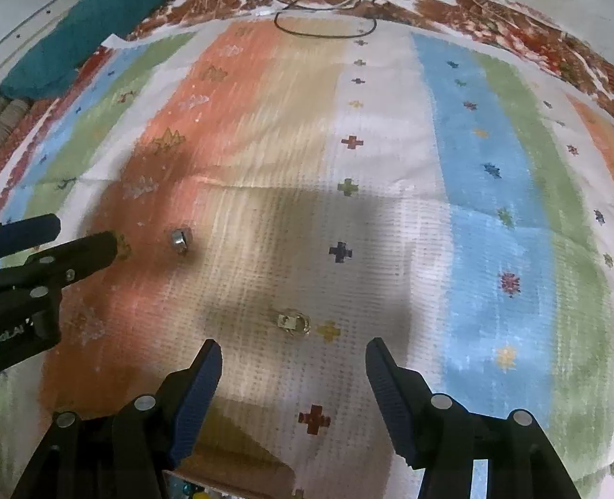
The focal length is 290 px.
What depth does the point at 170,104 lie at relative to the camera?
0.302 meters

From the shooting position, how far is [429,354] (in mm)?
171

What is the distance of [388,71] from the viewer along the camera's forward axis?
0.317 meters

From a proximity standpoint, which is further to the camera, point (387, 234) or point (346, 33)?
point (346, 33)

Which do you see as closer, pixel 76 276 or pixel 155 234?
pixel 76 276

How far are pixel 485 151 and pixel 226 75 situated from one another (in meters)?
0.320

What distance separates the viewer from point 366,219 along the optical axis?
0.714ft

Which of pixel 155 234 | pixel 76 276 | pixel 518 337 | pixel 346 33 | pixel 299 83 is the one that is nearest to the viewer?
pixel 76 276

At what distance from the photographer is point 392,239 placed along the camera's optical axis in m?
0.209

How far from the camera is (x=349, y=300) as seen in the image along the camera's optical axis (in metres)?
0.191

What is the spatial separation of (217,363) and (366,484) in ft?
0.412

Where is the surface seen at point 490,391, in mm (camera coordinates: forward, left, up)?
(156, -129, -94)

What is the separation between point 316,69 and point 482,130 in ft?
0.689

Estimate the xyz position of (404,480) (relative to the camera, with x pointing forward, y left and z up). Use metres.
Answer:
(0.133, -0.063, -0.142)

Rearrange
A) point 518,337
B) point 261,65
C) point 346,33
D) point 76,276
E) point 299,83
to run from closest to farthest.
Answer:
point 76,276 < point 518,337 < point 299,83 < point 261,65 < point 346,33

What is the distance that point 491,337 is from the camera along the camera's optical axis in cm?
17.3

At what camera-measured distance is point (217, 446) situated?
0.497 ft

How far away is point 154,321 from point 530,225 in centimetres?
32.5

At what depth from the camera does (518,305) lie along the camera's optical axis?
18.1cm

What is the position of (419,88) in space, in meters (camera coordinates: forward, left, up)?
(0.299, -0.137, 0.198)

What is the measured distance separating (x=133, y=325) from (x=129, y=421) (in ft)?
0.493

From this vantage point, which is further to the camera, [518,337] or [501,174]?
[501,174]

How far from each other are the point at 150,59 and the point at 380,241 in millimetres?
509
